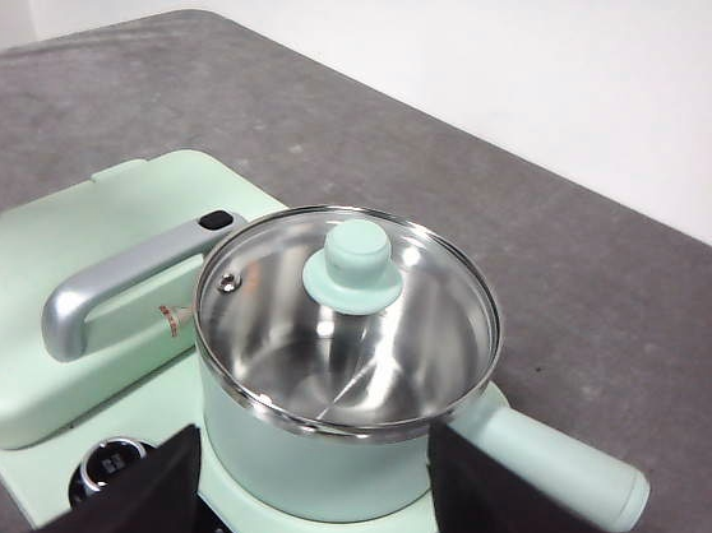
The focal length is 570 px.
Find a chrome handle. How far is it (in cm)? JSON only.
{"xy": [119, 283], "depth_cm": 32.2}
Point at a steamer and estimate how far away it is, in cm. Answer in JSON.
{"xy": [315, 466], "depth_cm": 26.6}
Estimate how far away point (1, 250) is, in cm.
38.3
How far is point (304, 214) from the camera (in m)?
0.337
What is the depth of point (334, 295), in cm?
26.7
